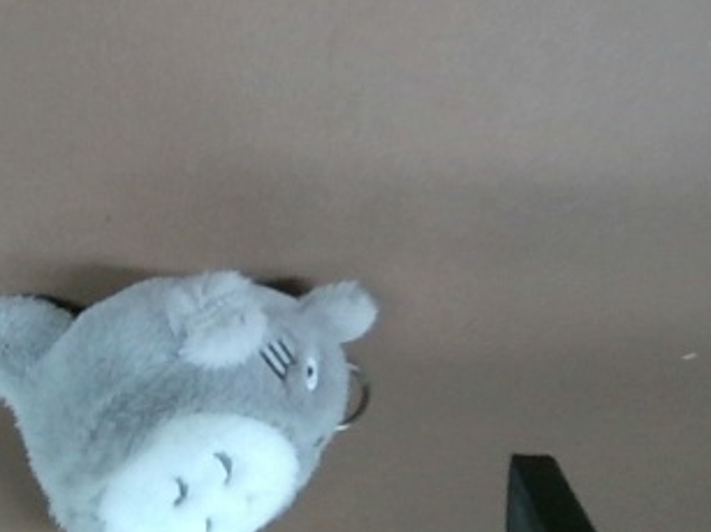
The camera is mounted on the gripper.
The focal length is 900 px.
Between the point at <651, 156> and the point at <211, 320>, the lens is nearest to the point at <211, 320>.
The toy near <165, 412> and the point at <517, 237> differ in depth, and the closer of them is the toy near <165, 412>.
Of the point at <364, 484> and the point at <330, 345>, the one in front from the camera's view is the point at <330, 345>.
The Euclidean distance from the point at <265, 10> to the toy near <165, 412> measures 13.6 centimetres.
